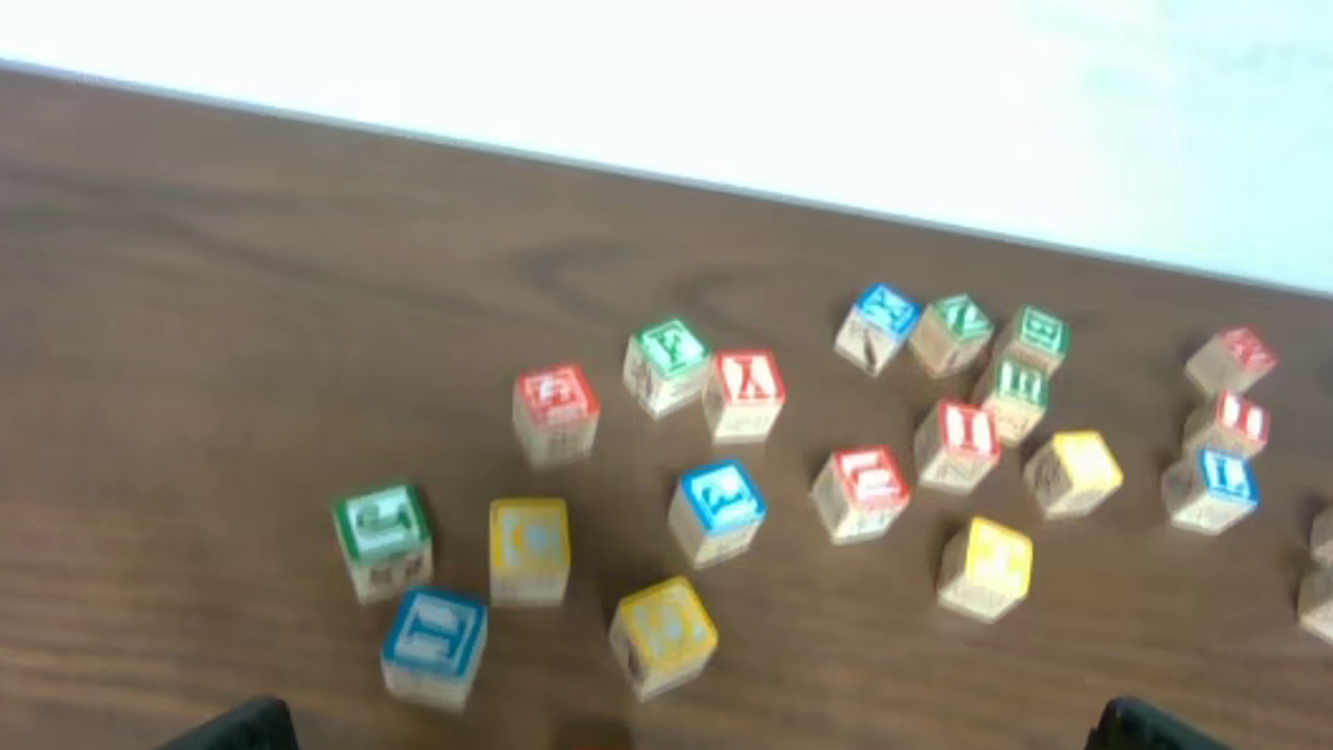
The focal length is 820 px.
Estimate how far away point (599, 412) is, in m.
0.400
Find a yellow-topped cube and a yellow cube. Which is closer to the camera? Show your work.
Yellow-topped cube: at (526, 518), depth ≈ 32.4 cm
Yellow cube: at (988, 559), depth ≈ 36.2 cm
Comparison: 32.4 < 36.2
Answer: yellow-topped cube
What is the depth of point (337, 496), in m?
0.347
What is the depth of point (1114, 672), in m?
0.381
